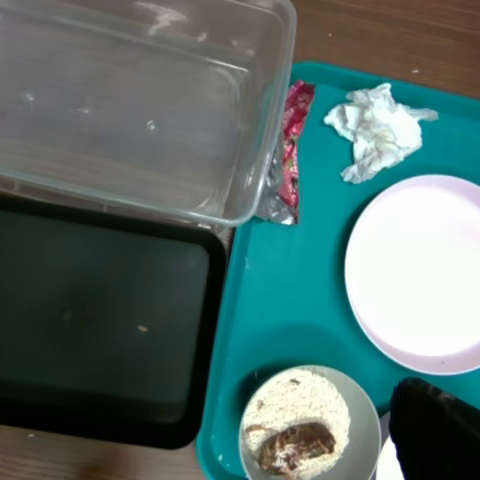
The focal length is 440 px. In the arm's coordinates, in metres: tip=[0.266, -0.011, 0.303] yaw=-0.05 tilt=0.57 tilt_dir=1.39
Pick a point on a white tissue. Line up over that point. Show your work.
White tissue: at (376, 122)
Spot straight below the gripper: (156, 312)
Error right in the image ≈ 0.201 m
Error up in the image ≈ 0.178 m
Image right, in the arm's axes = (cos(yaw), sin(yaw)) = (cos(-0.05), sin(-0.05)) = (0.999, -0.050)
Image up, in the arm's axes = (-sin(yaw), cos(yaw)) = (0.050, 0.999)
Move = error right × image right + error up × image up = 0.201 × (0.999, -0.050) + 0.178 × (0.050, 0.999) = (0.210, 0.168) m
Goal = tip + move = (0.266, -0.011) + (0.210, 0.168) = (0.476, 0.157) m
Distance to move = √(0.210² + 0.168²) = 0.269 m
Lined up to begin with (within 0.02 m)? 0.269 ≥ 0.02, so no
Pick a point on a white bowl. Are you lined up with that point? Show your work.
White bowl: at (355, 452)
Spot straight below the gripper: (156, 312)
Error right in the image ≈ 0.177 m
Error up in the image ≈ -0.121 m
Image right, in the arm's axes = (cos(yaw), sin(yaw)) = (cos(-0.05), sin(-0.05)) = (0.999, -0.050)
Image up, in the arm's axes = (-sin(yaw), cos(yaw)) = (0.050, 0.999)
Move = error right × image right + error up × image up = 0.177 × (0.999, -0.050) + (-0.121) × (0.050, 0.999) = (0.171, -0.130) m
Goal = tip + move = (0.266, -0.011) + (0.171, -0.130) = (0.437, -0.141) m
Distance to move = √(0.171² + (-0.130)²) = 0.215 m
Lined up (within 0.02 m)? 0.215 ≥ 0.02, so no
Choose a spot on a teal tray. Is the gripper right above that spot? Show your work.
Teal tray: at (287, 324)
Spot straight below the gripper: (156, 312)
Error right in the image ≈ 0.125 m
Error up in the image ≈ -0.011 m
Image right, in the arm's axes = (cos(yaw), sin(yaw)) = (cos(-0.05), sin(-0.05)) = (0.999, -0.050)
Image up, in the arm's axes = (-sin(yaw), cos(yaw)) = (0.050, 0.999)
Move = error right × image right + error up × image up = 0.125 × (0.999, -0.050) + (-0.011) × (0.050, 0.999) = (0.124, -0.017) m
Goal = tip + move = (0.266, -0.011) + (0.124, -0.017) = (0.390, -0.028) m
Distance to move = √(0.124² + (-0.017)²) = 0.125 m
Lined up (within 0.02 m)? 0.125 ≥ 0.02, so no
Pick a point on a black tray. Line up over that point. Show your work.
Black tray: at (56, 299)
Spot straight below the gripper: (156, 312)
Error right in the image ≈ -0.091 m
Error up in the image ≈ 0.010 m
Image right, in the arm's axes = (cos(yaw), sin(yaw)) = (cos(-0.05), sin(-0.05)) = (0.999, -0.050)
Image up, in the arm's axes = (-sin(yaw), cos(yaw)) = (0.050, 0.999)
Move = error right × image right + error up × image up = -0.091 × (0.999, -0.050) + 0.010 × (0.050, 0.999) = (-0.090, 0.015) m
Goal = tip + move = (0.266, -0.011) + (-0.090, 0.015) = (0.176, 0.004) m
Distance to move = √((-0.090)² + 0.015²) = 0.091 m
Lined up to begin with (within 0.02 m)? 0.091 ≥ 0.02, so no
